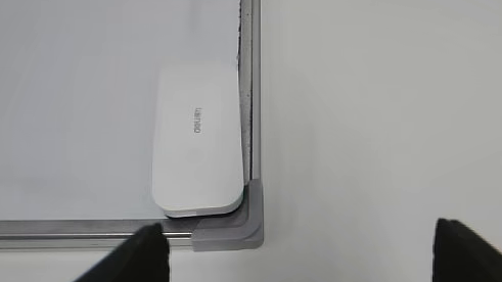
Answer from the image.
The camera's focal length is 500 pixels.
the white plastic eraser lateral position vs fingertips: left 6.9 centimeters
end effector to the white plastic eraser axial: 22.7 centimeters
